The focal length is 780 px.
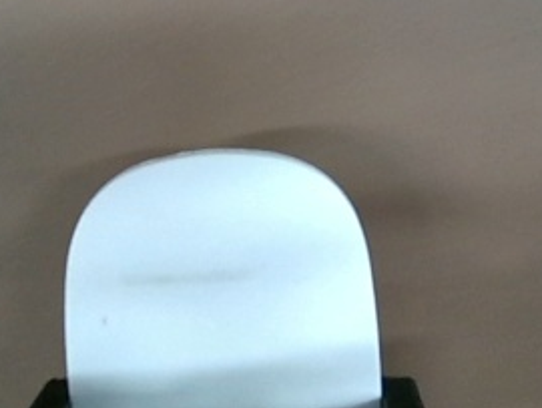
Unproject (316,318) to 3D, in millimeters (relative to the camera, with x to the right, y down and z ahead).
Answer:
(9, 21, 149)

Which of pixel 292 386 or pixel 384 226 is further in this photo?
pixel 384 226

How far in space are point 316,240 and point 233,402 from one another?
34 mm

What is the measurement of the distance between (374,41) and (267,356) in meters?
0.067

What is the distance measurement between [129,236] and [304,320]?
0.119 ft

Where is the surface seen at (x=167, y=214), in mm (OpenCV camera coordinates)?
(-19, 2, 146)

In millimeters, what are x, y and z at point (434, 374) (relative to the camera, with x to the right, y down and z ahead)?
(38, 39, 184)

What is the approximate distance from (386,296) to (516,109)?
0.050 metres

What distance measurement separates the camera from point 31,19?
0.158 meters

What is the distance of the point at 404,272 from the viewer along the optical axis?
17.6cm

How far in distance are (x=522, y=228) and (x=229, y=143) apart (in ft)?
0.222

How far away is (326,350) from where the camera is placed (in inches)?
5.91

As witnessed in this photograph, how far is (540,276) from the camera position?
17.7 centimetres

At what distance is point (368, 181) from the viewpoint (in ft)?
0.557

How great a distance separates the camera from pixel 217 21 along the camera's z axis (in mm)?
159

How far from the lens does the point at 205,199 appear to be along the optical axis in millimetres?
146

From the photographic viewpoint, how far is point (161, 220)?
0.146m

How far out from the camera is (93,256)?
5.74 inches

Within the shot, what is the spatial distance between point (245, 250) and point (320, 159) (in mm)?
32
